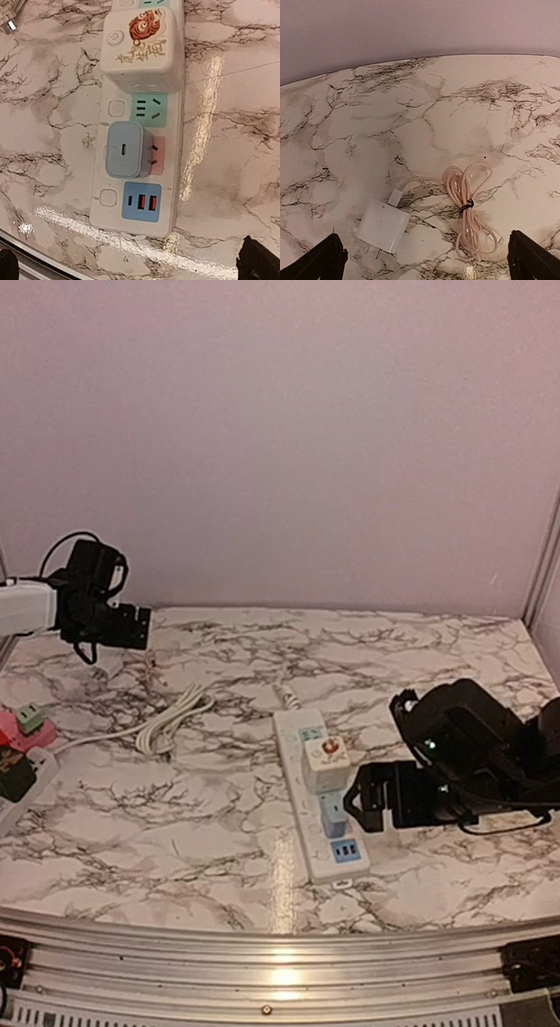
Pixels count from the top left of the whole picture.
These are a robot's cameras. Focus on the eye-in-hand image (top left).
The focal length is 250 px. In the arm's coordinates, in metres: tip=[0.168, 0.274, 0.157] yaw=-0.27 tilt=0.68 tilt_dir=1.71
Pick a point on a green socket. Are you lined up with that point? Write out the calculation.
Green socket: at (150, 110)
Where the gripper would land if lowered straight down: (167, 220)
Gap right in the image ~ -0.012 m
Gap up in the image ~ 0.097 m
Image right, in the arm's axes = (cos(yaw), sin(yaw)) = (cos(-0.27), sin(-0.27)) = (0.964, -0.267)
Image up, in the arm's axes = (-sin(yaw), cos(yaw)) = (0.267, 0.964)
Move = gap right * image right + gap up * image up = -0.012 * (0.964, -0.267) + 0.097 * (0.267, 0.964) = (0.014, 0.097) m
Target = tip + move = (0.168, 0.274) + (0.014, 0.097) = (0.182, 0.371) m
Distance to move = sqrt(0.014**2 + 0.097**2) = 0.098 m
Lined up (within 0.02 m)? 0.098 >= 0.02, so no
